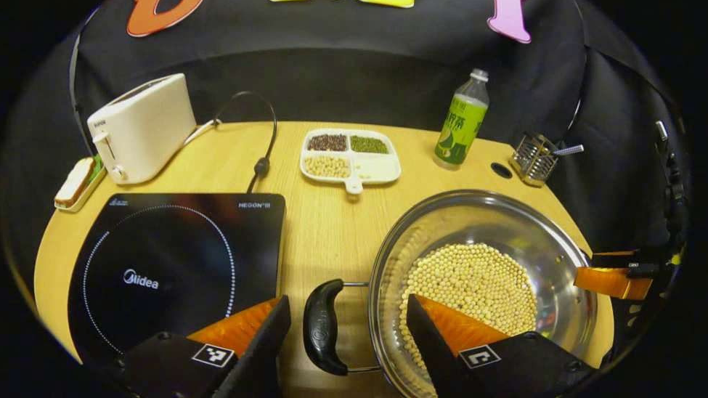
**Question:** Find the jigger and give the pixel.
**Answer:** I don't see the jigger anywhere in the frame.

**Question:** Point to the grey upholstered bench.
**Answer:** This image doesn't seem to have a grey upholstered bench in it.

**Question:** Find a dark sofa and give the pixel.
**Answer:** This image doesn't seem to have a dark sofa in it.

**Question:** Point to the induction cooktop, then give the depth in inches.
**Answer:** (172,266), 6 inches

